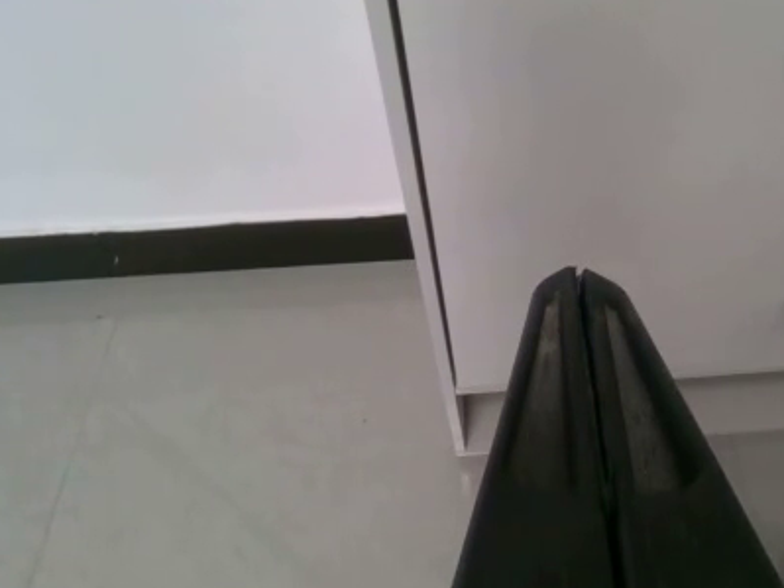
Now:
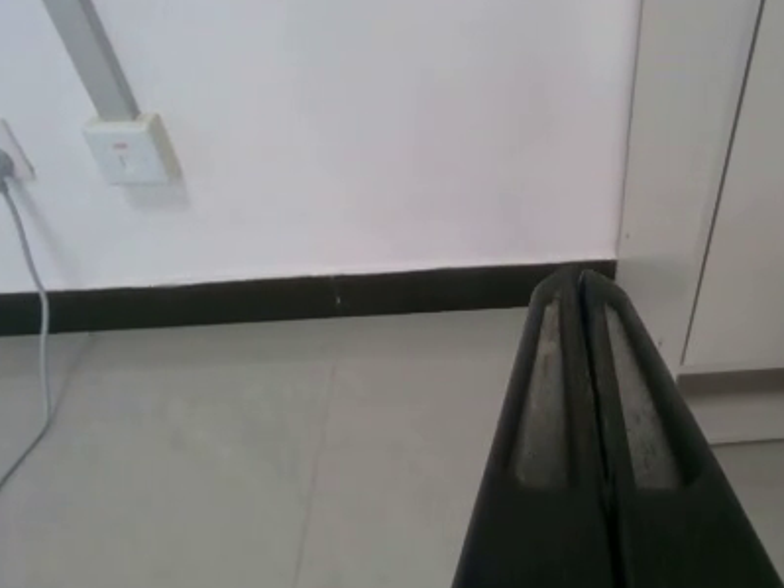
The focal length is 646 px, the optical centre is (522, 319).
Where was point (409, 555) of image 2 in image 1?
[147, 580]
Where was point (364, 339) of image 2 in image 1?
[145, 305]
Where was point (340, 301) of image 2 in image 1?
[114, 261]
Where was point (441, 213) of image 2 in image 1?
[205, 161]
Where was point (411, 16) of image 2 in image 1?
out of view
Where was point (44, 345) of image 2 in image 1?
out of view
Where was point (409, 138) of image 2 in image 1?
[131, 70]
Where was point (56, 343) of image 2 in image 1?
out of view
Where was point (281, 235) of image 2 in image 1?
[10, 186]
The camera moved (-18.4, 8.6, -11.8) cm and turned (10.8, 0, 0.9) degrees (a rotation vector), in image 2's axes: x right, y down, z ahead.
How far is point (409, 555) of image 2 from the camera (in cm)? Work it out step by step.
Same point in image 1: (147, 580)
Lens distortion: small
With the camera's turn undone = (147, 580) rotated by (-10.8, 0, -0.9) degrees = (114, 742)
Shift in x = 114 - 409 = -295 px
Pixels from centre = 114 - 522 = -408 px
Depth = (focal length · move right - pixels from centre · move ahead) / shift = (646 · (-18.4) - (-408) · (-11.8)) / (-295) = (-11886.4 - 4814.4) / (-295) = -16700.8 / (-295) = 56.6 cm
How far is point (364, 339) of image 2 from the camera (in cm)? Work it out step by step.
Same point in image 1: (145, 305)
Lens distortion: small
With the camera's turn undone = (145, 305) rotated by (-10.8, 0, -0.9) degrees = (140, 434)
Shift in x = 140 - 364 = -224 px
Pixels from centre = 140 - 522 = -382 px
Depth = (focal length · move right - pixels from centre · move ahead) / shift = (646 · (-18.4) - (-382) · (-11.8)) / (-224) = (-11886.4 - 4507.6) / (-224) = -16394 / (-224) = 73.2 cm
